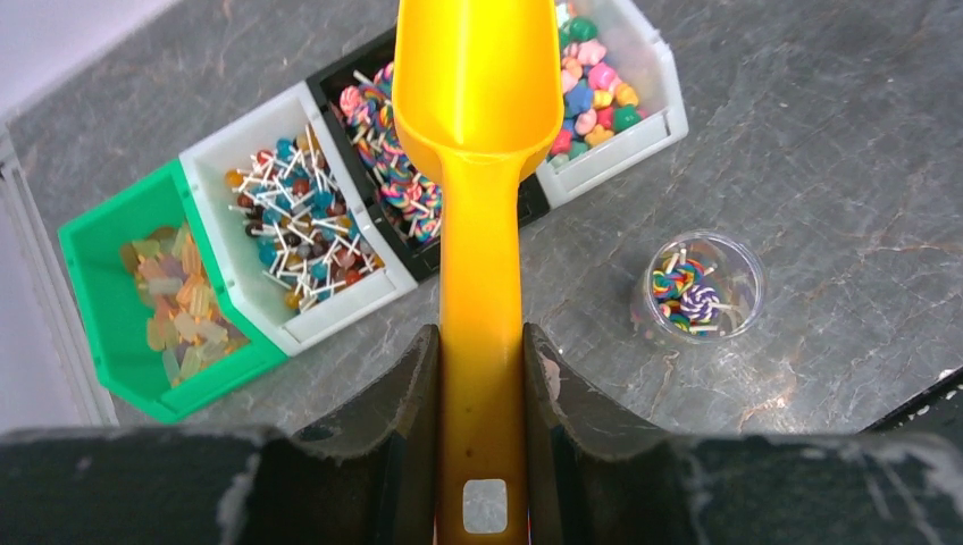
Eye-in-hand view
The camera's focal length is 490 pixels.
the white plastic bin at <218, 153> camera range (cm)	40.0
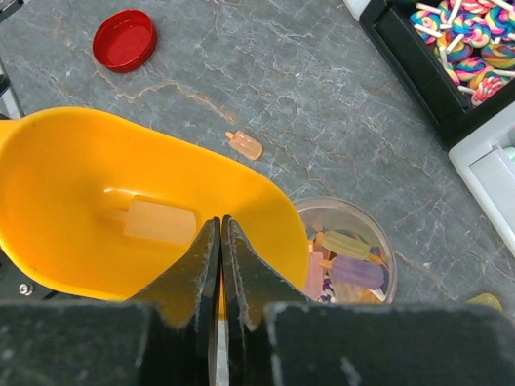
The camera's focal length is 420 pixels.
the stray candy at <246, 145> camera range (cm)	33.7
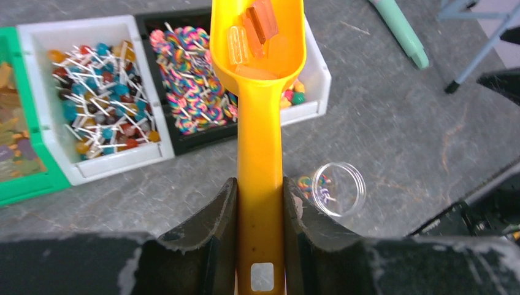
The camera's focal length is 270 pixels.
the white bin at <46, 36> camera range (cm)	30.4
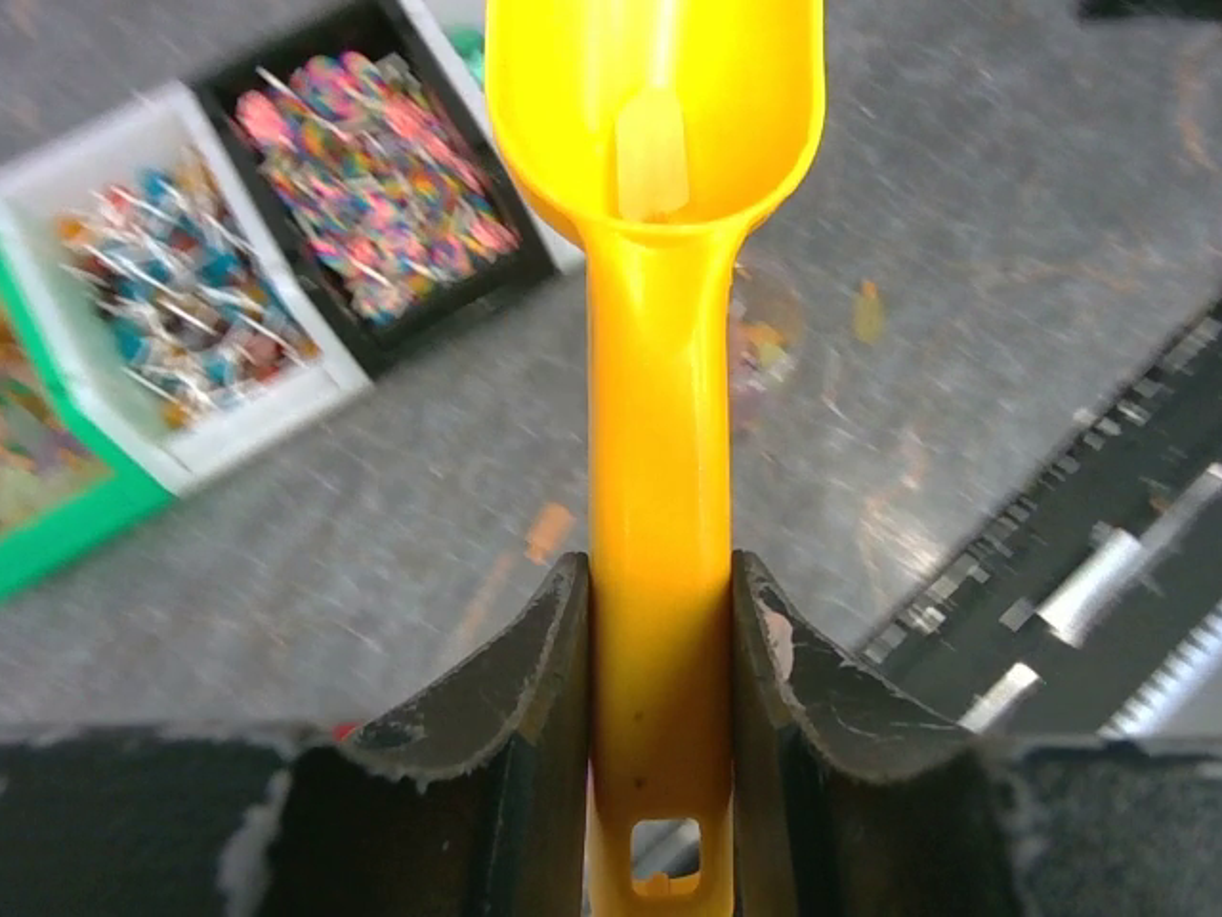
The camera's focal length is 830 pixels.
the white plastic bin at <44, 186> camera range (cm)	43.8
